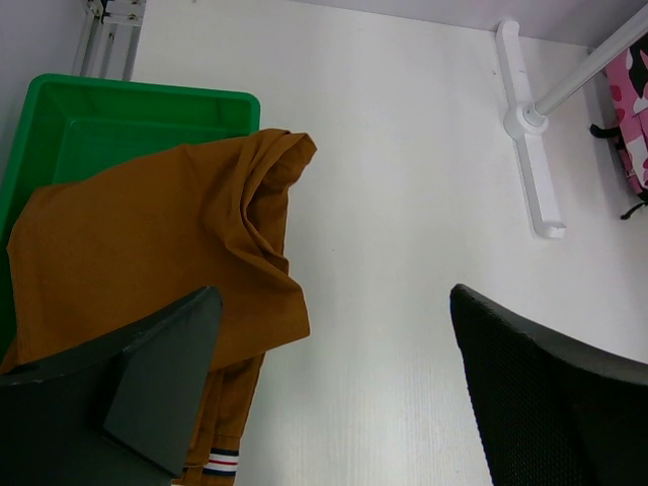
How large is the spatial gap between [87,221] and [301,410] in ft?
0.92

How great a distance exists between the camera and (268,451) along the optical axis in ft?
1.33

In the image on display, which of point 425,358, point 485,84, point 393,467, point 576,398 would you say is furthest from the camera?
point 485,84

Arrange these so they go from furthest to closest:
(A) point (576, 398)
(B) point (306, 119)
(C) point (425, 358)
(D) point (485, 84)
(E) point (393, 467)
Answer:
(D) point (485, 84), (B) point (306, 119), (C) point (425, 358), (E) point (393, 467), (A) point (576, 398)

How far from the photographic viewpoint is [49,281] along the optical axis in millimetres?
320

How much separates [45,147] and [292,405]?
393 mm

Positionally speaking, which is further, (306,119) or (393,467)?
(306,119)

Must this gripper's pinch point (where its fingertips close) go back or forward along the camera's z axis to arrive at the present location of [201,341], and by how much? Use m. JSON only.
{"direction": "back", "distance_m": 0.020}

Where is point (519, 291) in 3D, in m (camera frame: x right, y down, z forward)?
(0.248, 0.062, 0.512)

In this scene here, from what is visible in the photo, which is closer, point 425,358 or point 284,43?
point 425,358

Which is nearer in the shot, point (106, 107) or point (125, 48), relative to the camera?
point (106, 107)

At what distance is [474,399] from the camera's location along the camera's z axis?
123mm

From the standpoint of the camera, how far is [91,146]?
0.47 metres

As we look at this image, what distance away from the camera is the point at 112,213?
35.2cm

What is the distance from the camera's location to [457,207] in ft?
1.76

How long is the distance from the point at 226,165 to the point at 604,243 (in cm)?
52.9

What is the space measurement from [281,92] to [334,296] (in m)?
0.29

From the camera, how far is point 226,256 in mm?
355

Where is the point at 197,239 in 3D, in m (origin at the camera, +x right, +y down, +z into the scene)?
(-0.123, -0.004, 0.369)

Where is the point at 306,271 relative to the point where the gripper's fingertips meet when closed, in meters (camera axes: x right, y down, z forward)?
(-0.028, 0.014, 0.323)

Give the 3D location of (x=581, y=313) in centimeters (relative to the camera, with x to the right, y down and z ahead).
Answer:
(33.3, 9.2, 51.7)

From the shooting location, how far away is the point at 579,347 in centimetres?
8.7

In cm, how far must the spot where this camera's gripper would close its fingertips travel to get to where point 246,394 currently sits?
23.8

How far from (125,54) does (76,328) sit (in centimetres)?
41.5

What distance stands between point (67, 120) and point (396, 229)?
42.5 centimetres

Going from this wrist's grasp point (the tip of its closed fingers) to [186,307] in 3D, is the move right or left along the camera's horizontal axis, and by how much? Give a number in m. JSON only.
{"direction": "left", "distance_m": 0.044}

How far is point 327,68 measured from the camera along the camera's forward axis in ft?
1.88
